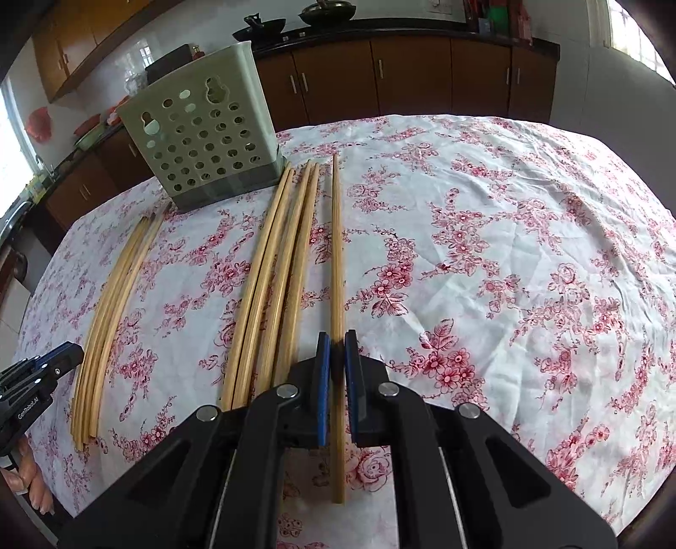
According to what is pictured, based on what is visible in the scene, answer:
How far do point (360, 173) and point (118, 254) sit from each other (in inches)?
11.63

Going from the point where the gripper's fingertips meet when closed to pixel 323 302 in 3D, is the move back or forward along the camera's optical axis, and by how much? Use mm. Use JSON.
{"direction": "forward", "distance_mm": 20}

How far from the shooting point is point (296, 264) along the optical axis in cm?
16.7

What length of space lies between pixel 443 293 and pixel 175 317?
17.9 centimetres

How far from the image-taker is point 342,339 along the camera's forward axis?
0.129m

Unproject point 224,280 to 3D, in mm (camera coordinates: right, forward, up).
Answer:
(-81, 173, -4)

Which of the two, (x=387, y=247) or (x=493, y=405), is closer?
(x=493, y=405)

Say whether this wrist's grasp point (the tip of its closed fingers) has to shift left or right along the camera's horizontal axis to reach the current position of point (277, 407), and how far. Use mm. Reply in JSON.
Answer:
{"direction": "left", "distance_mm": 18}

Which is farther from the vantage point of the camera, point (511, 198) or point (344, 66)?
point (344, 66)

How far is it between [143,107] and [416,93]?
136.8 centimetres

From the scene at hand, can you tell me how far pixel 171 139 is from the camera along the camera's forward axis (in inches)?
7.04

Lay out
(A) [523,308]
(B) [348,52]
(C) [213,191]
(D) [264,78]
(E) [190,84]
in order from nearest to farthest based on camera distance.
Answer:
1. (A) [523,308]
2. (E) [190,84]
3. (C) [213,191]
4. (B) [348,52]
5. (D) [264,78]

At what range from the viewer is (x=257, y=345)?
0.451 feet

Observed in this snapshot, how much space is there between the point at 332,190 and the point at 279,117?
4.205 ft

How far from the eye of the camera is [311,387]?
0.079 metres

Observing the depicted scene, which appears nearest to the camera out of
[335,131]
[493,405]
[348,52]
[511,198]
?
[493,405]

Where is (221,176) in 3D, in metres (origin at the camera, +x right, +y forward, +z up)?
(-0.113, 0.224, 0.095)

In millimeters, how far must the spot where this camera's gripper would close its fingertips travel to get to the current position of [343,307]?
23

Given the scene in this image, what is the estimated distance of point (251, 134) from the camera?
19.7cm

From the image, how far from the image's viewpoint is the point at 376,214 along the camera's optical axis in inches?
7.46

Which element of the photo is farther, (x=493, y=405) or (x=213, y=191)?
(x=213, y=191)

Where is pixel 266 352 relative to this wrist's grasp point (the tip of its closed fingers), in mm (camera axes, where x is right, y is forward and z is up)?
(-38, 0, -5)

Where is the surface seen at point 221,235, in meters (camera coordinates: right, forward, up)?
(-0.100, 0.206, 0.033)

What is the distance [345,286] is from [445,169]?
15.6cm

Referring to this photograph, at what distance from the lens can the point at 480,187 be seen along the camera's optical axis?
0.638 feet

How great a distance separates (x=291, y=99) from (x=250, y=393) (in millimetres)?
1395

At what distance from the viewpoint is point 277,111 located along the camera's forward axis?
1159mm
